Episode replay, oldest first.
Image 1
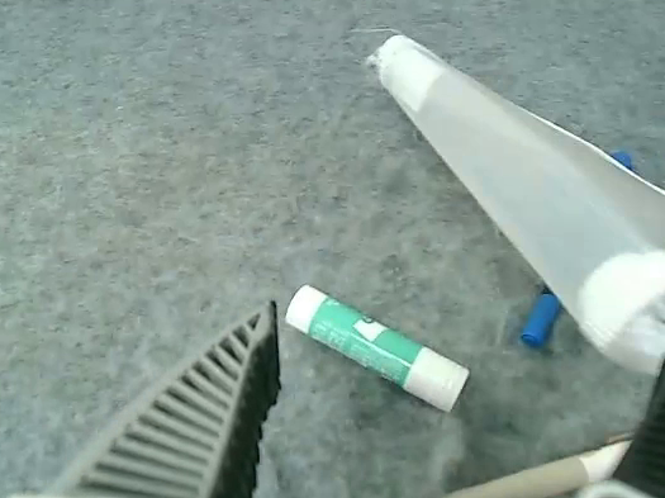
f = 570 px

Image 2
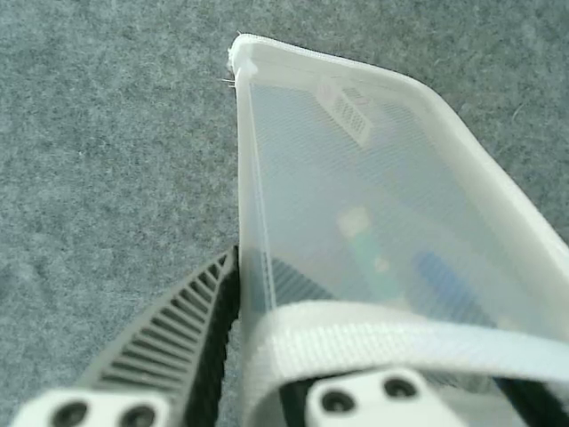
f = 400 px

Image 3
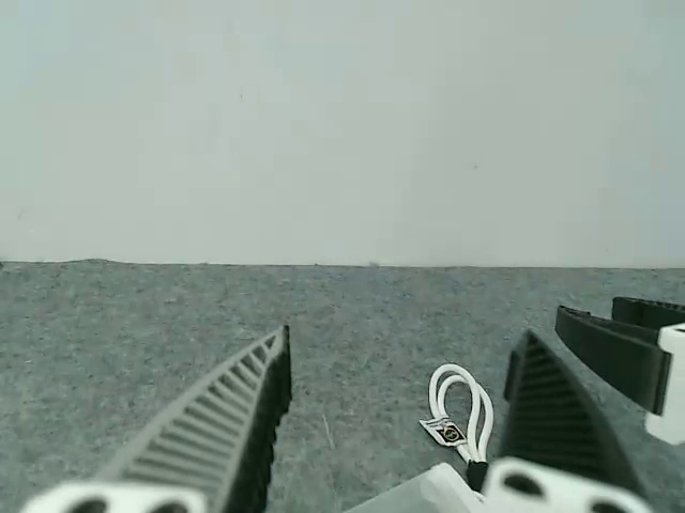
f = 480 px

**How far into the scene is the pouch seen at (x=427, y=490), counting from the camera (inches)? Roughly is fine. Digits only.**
11

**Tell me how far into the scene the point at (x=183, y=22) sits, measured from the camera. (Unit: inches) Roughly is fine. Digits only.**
16

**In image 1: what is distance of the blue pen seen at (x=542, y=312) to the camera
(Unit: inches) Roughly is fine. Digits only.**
10

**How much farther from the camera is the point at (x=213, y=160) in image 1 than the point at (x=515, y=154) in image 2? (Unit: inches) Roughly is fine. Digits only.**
2

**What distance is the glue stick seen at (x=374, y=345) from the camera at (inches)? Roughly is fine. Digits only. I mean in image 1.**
9

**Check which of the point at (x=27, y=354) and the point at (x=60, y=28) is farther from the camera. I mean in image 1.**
point at (x=60, y=28)

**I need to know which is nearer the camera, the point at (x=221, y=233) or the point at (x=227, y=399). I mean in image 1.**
point at (x=227, y=399)

